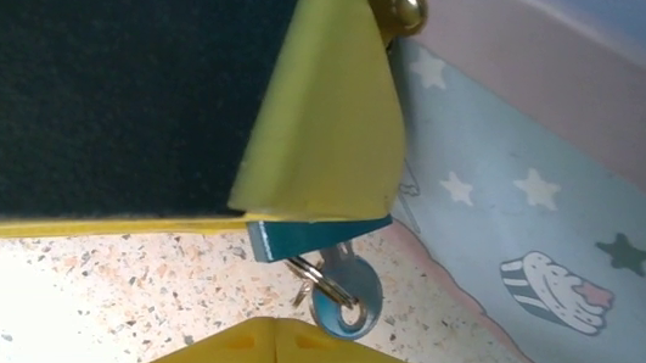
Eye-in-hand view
Query: how should u move the fingers to reach the key at pixel <347, 299> (side, height, depth)
Use mm.
Result: right 12; up 14; back 4
Query: Please state the horizontal and vertical adjustment that aligns the gripper's axis with the padlock at pixel <309, 234>. Use mm.
Result: right 5; up 31
